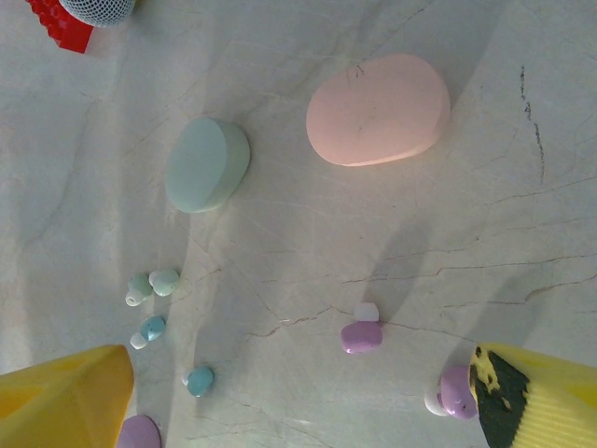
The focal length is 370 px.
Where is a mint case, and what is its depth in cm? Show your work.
Pixel: (207, 163)
Endpoints: (182, 210), (230, 122)
Size in the image = sqrt((230 - 182)**2 + (210 - 122)**2) = 100 px
Real size ~ 5.9 cm
Distance = focal length * real size / size in the image = 370 * 5.9 / 100 = 21.8 cm
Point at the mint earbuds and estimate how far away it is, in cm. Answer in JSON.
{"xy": [153, 283], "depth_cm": 26.3}
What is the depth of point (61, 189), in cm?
34.8
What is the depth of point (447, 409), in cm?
15.7
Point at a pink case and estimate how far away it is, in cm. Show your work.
Pixel: (377, 110)
Endpoints: (307, 132), (448, 91)
Size in the image = sqrt((448 - 307)**2 + (132 - 91)**2) = 147 px
Real size ~ 5.9 cm
Distance = focal length * real size / size in the image = 370 * 5.9 / 147 = 14.9 cm
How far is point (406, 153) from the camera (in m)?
0.146
